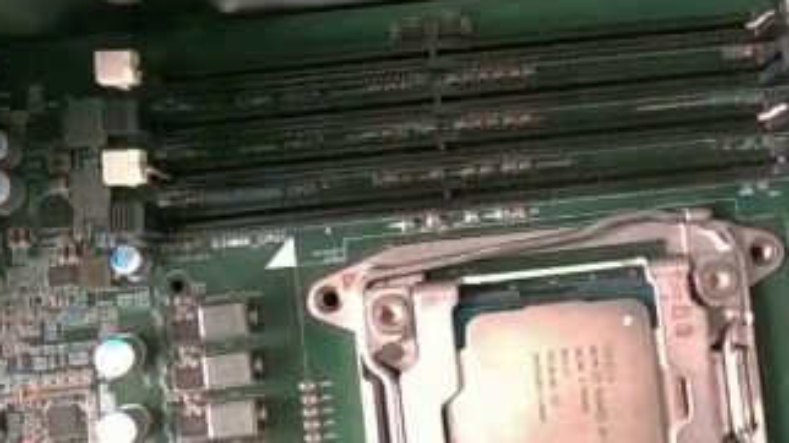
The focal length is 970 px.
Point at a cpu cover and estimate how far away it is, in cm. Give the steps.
Position in the image: (405, 419)
Edge pixels: (366, 427), (758, 386)
Size in the image = √((758 - 366)² + (427 - 386)²) = 394 px
Physical size ≈ 8.3 cm
Depth = focal length · physical size / size in the image = 970 · 8.3 / 394 = 20.4 cm
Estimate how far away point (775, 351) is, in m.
0.21
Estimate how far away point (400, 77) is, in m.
0.21
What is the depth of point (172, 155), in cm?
20.7
